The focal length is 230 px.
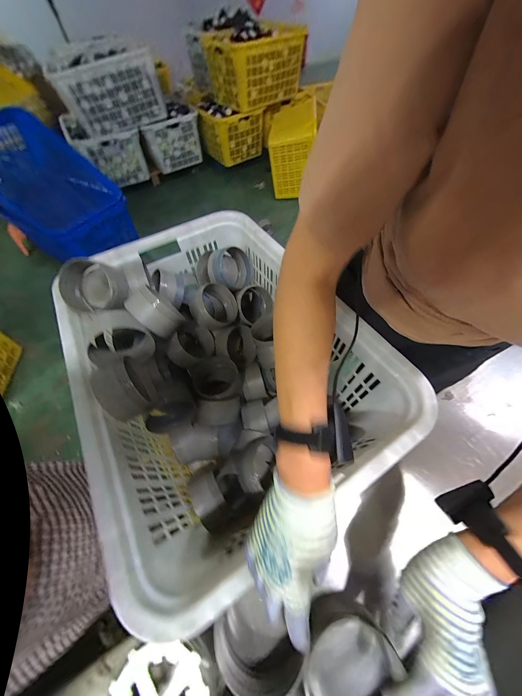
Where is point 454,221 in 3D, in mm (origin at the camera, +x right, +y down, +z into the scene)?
(139, -91, 163)

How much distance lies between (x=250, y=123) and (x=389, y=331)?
256.6cm

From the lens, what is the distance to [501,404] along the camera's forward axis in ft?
1.752

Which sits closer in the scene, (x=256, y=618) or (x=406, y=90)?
(x=406, y=90)

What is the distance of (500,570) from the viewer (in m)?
0.260

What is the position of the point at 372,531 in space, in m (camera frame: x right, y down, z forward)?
(0.202, 0.334, 0.410)

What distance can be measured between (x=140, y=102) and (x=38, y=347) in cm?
214.8

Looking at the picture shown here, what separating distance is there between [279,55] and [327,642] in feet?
10.083

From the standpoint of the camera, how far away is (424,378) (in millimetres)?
416

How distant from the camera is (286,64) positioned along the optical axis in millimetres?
1824

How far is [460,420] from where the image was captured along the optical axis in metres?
0.522

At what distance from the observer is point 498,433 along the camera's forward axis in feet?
1.635

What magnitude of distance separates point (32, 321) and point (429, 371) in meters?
2.175

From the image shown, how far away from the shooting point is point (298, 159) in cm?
189.8

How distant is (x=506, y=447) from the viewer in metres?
0.481

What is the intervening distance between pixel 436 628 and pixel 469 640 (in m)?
0.029

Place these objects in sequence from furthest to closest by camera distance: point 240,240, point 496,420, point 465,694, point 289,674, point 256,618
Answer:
point 240,240 → point 496,420 → point 256,618 → point 289,674 → point 465,694

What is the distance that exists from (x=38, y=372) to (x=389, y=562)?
189.4 cm

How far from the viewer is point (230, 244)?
2.686ft

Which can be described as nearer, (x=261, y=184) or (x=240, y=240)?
(x=240, y=240)

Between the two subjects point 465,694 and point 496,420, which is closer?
point 465,694

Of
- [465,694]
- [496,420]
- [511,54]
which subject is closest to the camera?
[511,54]

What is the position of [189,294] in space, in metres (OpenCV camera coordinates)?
(-0.226, -0.169, 0.713)
